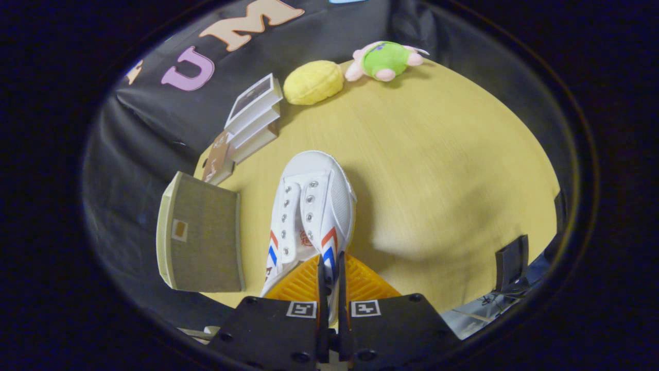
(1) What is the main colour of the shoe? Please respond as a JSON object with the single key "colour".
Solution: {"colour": "white"}
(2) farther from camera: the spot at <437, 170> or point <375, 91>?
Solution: Point <375, 91>.
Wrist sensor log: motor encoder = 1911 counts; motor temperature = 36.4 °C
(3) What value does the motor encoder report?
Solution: 1911 counts
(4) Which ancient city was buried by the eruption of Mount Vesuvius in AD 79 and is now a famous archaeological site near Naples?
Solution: The city was Pompeii.
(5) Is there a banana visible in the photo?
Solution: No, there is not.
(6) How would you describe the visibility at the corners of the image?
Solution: The corners are almost entirely black because the view is confined to a rounded wide-angle area.
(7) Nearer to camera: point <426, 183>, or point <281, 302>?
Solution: Point <281, 302>.
